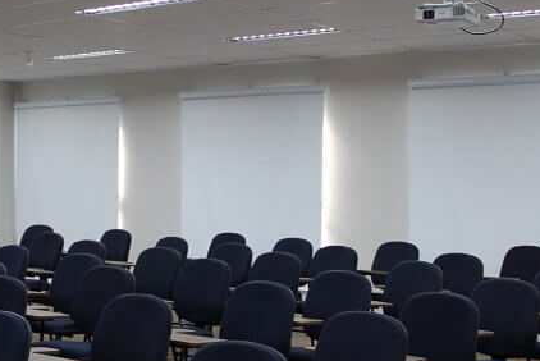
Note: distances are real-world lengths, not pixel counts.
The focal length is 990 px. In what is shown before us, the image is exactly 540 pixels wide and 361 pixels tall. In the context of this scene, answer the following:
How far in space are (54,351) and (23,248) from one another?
367 cm

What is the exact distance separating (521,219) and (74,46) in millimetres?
5448

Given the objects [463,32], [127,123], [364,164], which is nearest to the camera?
[463,32]

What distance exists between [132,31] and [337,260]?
3.19 m

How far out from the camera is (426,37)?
10629 millimetres

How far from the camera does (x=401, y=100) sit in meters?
12.1

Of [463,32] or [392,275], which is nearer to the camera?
[392,275]

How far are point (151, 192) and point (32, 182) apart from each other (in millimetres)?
2536

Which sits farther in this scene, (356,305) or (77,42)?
(77,42)

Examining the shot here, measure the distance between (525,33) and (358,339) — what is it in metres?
6.24

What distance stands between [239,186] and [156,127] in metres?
1.84

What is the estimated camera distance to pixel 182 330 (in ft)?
23.7

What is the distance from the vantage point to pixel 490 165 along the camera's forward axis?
37.4 feet

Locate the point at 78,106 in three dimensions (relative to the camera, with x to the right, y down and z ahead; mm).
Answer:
(-2949, -1134, 15180)

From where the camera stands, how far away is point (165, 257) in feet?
29.7

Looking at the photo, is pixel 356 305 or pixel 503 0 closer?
pixel 356 305

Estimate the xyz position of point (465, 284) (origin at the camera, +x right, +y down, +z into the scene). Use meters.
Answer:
(1.75, 0.94, 8.95)

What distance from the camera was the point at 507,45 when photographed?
11.2 meters

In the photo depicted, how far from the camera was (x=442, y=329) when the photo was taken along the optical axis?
5887mm

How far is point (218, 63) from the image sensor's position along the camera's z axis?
1319 centimetres

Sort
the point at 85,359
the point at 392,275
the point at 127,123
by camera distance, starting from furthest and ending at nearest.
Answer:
the point at 127,123 > the point at 392,275 > the point at 85,359

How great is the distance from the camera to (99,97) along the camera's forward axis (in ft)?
49.0

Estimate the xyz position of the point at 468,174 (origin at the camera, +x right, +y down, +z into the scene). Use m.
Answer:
(2.28, -0.06, 11.55)
